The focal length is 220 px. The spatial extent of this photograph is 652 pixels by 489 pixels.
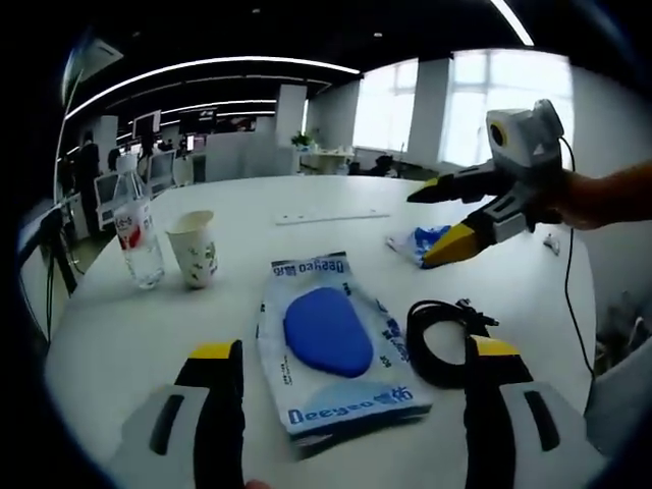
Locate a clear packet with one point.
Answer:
(351, 398)

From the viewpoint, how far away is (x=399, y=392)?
0.134m

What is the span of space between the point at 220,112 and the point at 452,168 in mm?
5680

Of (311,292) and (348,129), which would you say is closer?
(311,292)

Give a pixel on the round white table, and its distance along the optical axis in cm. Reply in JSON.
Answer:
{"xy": [306, 199], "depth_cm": 60.4}

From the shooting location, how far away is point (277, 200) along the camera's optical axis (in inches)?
22.54

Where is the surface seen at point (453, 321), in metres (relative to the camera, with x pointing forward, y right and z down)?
(0.223, 0.125, 0.082)

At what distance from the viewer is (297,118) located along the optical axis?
188.57 inches

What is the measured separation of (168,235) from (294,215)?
31.7cm

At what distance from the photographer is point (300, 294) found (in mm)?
230

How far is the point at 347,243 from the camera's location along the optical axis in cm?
37.2

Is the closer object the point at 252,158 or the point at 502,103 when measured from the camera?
the point at 252,158

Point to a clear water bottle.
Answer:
(136, 225)

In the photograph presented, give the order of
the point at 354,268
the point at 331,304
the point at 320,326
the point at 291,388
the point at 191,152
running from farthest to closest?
the point at 191,152
the point at 354,268
the point at 331,304
the point at 320,326
the point at 291,388

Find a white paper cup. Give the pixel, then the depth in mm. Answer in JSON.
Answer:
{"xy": [193, 247], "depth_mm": 194}

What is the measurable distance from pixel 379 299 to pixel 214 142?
1.199m

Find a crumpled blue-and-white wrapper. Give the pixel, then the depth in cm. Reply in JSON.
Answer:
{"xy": [418, 241], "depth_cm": 35.2}

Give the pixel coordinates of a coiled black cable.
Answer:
(440, 336)

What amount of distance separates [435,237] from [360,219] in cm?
18.0

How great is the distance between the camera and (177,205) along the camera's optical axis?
499mm

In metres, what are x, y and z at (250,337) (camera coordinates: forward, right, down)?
(0.177, -0.092, 0.081)

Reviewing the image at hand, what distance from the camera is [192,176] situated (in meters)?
1.456

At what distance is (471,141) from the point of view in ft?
6.795
